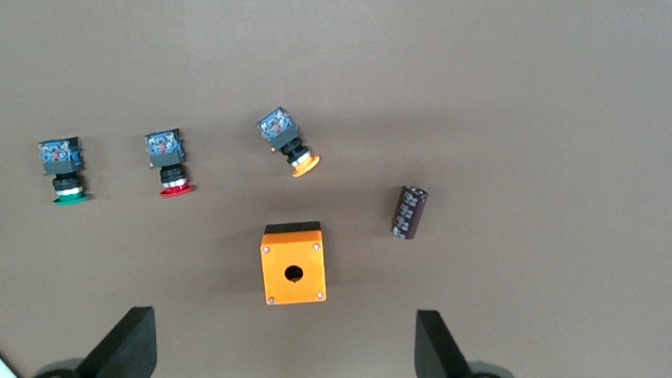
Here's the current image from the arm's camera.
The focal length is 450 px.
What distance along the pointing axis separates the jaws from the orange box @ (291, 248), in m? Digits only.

0.344

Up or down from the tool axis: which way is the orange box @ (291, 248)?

down

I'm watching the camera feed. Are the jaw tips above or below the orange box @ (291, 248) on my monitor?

below

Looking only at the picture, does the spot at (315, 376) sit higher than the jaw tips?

no

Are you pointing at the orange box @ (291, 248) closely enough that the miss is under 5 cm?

no

